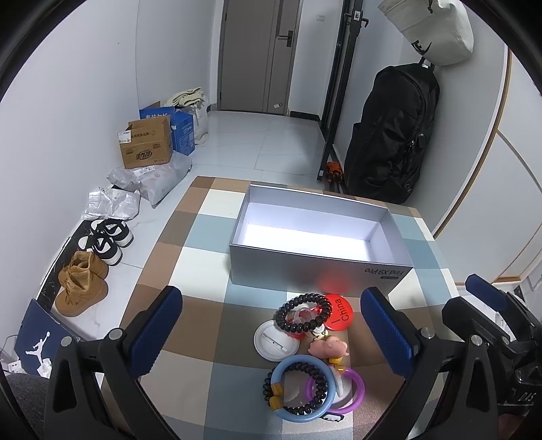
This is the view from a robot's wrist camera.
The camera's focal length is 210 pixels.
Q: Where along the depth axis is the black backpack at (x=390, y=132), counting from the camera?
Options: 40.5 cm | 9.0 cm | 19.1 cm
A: 40.5 cm
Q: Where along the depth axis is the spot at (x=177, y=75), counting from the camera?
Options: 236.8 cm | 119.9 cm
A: 119.9 cm
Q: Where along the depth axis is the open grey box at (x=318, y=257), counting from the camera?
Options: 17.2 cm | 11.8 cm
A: 17.2 cm
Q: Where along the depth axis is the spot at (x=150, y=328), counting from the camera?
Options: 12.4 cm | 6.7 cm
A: 6.7 cm
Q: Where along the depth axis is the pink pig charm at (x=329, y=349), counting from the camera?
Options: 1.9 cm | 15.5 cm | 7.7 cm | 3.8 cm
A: 15.5 cm
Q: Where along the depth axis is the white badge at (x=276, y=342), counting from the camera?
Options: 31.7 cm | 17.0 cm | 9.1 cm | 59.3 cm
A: 17.0 cm
